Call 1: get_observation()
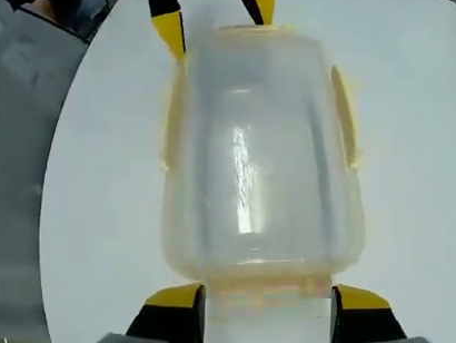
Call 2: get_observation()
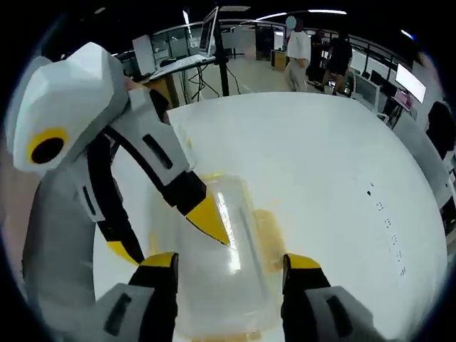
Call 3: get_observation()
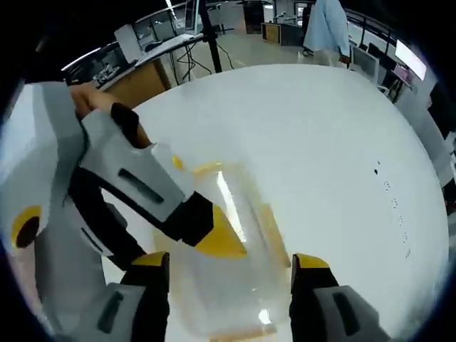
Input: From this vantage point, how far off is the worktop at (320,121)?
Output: 264 mm
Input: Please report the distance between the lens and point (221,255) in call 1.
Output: 179 mm
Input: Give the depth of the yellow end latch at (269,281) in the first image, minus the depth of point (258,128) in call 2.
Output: -181 mm
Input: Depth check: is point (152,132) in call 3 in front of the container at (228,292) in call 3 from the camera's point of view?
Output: No
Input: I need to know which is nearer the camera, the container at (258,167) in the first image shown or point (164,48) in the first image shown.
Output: The container at (258,167) in the first image shown
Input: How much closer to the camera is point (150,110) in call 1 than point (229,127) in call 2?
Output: 128 mm
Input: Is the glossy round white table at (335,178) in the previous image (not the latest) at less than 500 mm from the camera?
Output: Yes
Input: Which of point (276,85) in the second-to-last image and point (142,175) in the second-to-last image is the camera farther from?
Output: Point (276,85) in the second-to-last image
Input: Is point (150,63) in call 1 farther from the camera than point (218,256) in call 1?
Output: Yes
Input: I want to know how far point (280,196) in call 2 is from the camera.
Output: 235 mm
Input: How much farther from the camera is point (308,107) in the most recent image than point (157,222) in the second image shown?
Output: 64 mm
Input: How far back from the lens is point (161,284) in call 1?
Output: 176 mm
